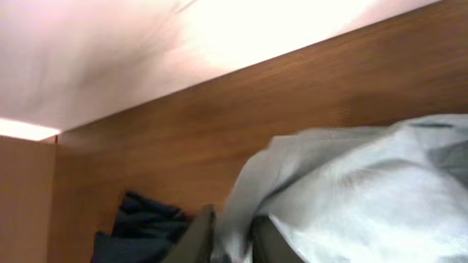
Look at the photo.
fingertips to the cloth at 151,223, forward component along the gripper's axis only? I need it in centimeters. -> About 22.3cm.
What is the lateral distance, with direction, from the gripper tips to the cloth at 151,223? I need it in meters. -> Left: 0.143m.
